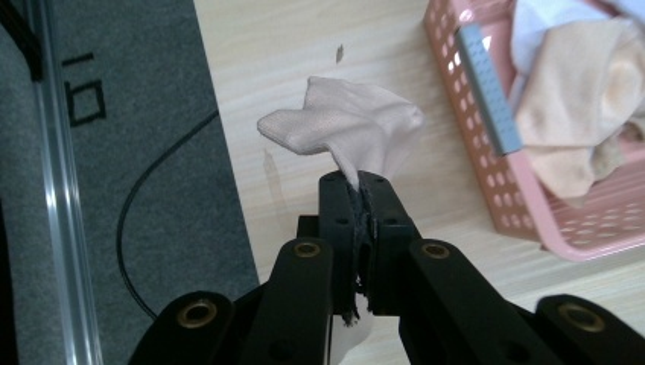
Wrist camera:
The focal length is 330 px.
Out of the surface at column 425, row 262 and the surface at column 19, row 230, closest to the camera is the surface at column 425, row 262.
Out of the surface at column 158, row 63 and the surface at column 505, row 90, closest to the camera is the surface at column 505, row 90.
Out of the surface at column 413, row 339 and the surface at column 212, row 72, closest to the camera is the surface at column 413, row 339.
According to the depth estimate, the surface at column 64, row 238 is 91.2cm from the camera.
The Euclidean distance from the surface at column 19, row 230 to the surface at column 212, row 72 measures 96.1cm.
